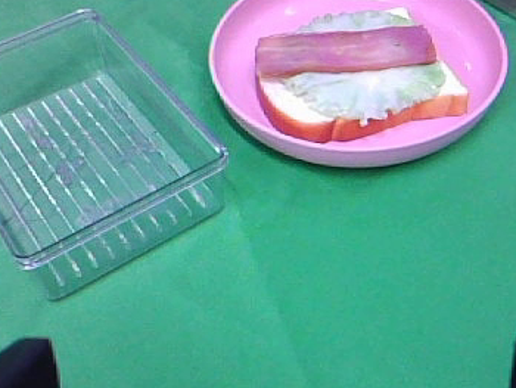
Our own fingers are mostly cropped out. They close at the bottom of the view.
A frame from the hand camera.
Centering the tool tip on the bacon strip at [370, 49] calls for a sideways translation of 69 millimetres to the right.
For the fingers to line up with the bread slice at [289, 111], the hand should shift 11 millimetres to the right.
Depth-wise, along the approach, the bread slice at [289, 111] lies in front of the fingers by 374 millimetres.
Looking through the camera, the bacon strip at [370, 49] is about 514 millimetres away.
